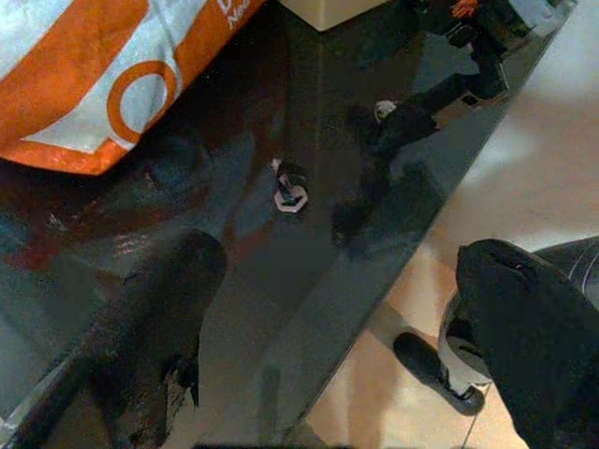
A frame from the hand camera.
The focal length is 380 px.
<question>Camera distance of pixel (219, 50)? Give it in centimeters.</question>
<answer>32 centimeters</answer>
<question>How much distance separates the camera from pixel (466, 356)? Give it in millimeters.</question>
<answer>467 millimeters</answer>
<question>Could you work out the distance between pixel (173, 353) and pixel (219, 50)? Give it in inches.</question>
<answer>12 inches</answer>
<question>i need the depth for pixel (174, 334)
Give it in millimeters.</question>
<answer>73 millimeters</answer>
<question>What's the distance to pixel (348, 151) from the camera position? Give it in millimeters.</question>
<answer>286 millimeters</answer>
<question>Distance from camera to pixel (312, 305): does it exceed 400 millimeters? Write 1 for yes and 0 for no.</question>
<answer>0</answer>
